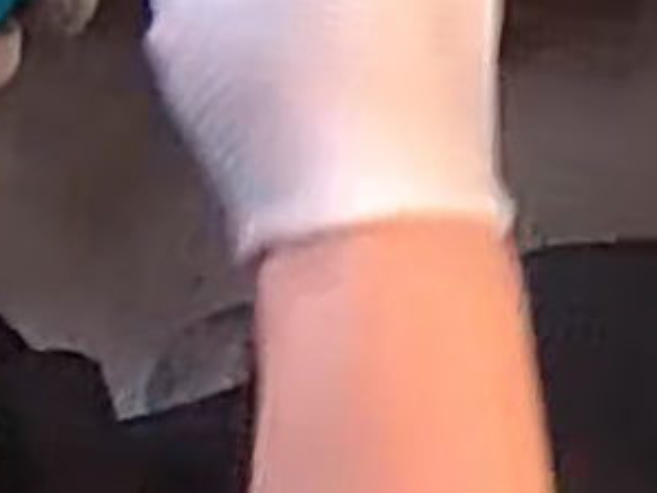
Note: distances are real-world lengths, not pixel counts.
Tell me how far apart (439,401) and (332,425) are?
0.068 feet

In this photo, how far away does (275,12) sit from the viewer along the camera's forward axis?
31.4 cm

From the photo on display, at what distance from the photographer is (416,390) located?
1.050ft

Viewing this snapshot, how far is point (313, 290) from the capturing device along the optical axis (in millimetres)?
320

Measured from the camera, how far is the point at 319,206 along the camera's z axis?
31.5cm

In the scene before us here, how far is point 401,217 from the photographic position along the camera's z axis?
316 mm

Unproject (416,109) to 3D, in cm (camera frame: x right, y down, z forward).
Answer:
(1.7, -2.6, 31.7)

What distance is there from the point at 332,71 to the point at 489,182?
40mm

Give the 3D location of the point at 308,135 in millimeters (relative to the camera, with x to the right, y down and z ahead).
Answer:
(-4, -21, 313)

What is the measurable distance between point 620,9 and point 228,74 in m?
0.152

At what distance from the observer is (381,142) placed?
0.314 metres

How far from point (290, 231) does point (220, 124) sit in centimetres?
2.6

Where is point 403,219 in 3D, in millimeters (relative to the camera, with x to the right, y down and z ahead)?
(14, -5, 316)

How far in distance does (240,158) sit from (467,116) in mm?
45

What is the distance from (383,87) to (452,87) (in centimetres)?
1.7

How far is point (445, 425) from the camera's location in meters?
0.320

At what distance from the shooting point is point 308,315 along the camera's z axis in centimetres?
32.0

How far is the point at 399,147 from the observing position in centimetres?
31.5
